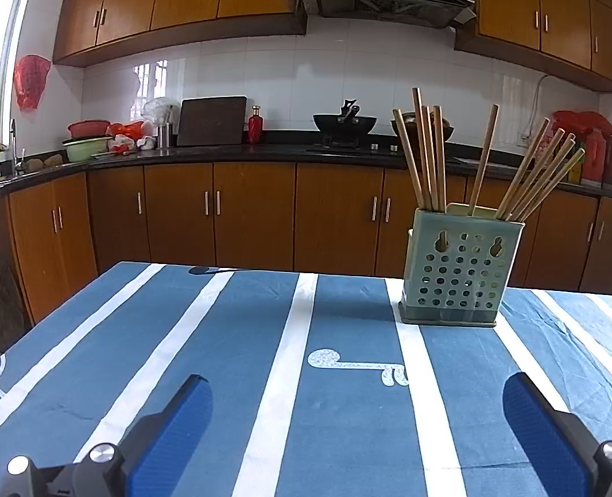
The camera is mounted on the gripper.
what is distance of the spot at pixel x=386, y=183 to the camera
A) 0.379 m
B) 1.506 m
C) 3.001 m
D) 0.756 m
B)
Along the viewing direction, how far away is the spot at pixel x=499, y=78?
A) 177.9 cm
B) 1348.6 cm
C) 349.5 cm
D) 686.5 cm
A)
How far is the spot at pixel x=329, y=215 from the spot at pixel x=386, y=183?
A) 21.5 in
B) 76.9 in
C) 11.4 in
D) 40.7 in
C)
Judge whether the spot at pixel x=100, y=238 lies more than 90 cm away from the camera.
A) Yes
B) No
A)
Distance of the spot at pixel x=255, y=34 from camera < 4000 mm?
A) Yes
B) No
A)
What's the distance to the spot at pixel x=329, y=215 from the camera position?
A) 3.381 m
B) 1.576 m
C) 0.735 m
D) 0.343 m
B)
